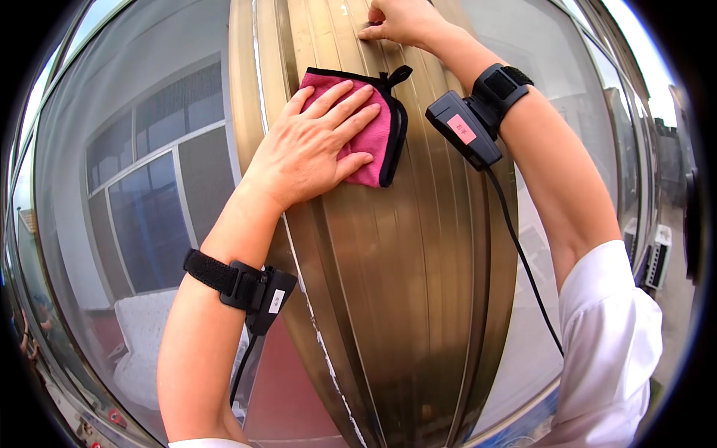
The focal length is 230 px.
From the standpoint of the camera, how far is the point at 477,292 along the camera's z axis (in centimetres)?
32.0

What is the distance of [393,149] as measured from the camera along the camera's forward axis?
0.25 meters

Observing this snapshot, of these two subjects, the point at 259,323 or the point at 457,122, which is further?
the point at 259,323

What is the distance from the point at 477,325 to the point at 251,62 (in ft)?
1.68

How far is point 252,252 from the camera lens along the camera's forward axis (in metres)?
0.17

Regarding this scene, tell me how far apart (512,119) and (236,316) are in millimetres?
258

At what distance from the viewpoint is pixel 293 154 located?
200 millimetres

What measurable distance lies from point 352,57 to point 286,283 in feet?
0.92

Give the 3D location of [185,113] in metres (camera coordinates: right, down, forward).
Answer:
(-2.308, -1.574, 2.288)

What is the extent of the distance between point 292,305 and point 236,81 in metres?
0.28

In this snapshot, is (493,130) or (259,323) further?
(259,323)

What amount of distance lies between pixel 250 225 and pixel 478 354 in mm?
423

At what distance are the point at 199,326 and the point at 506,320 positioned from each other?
1.473 ft

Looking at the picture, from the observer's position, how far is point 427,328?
1.946 ft

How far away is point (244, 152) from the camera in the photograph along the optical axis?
220 mm

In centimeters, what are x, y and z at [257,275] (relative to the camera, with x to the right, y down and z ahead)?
(-7.5, 3.9, 17.0)

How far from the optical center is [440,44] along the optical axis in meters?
0.14

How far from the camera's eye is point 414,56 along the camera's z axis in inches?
9.66

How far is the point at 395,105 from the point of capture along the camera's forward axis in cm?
23.3

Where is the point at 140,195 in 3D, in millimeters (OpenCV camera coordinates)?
(-1842, -271, 1355)
